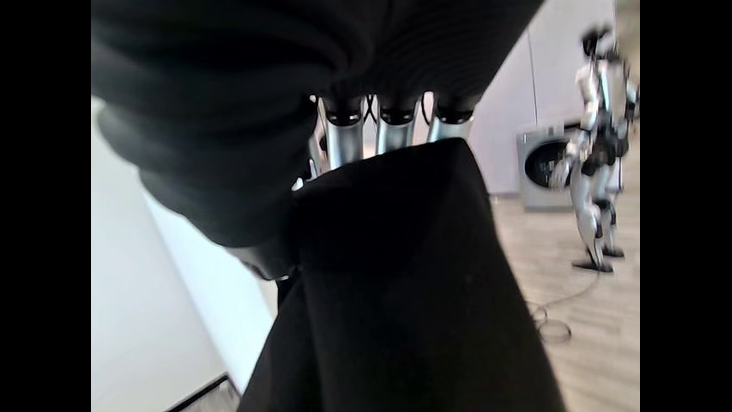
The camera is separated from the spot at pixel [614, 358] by 98 cm.
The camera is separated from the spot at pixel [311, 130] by 7 cm.
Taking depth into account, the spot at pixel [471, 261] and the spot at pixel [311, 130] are 6 cm apart.
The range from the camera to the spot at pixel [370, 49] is 6 cm.
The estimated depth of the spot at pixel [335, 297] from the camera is 7 cm.
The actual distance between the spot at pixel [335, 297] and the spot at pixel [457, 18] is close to 7 cm.
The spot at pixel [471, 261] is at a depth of 8 cm.
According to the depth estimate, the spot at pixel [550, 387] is 6 cm from the camera.
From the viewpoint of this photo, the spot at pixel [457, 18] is 6 cm away.
